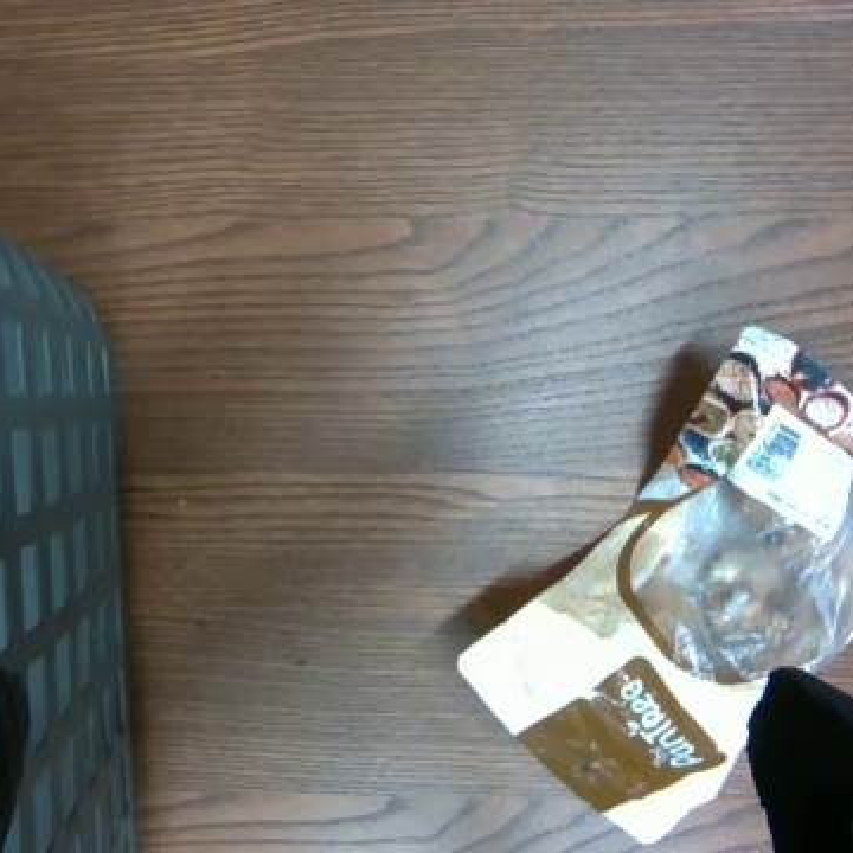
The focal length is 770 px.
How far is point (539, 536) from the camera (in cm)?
37.3
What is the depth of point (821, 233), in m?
0.361
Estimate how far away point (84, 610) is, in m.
0.291
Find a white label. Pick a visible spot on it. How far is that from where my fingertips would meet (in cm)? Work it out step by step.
Where the fingertips would meet: pixel (372, 702), depth ≈ 9.5 cm
White label: pixel (794, 472), depth ≈ 31.9 cm
Ahead = object depth - fingertip depth = 31.9 - 9.5 = 22.4 cm
Right of the fingertips ≈ 17.4 cm
Down from the fingertips ≈ -1.6 cm
Distance = √(ahead² + right² + down²) = √(22.4² + 17.4² + (-1.6)²) = 28.4 cm
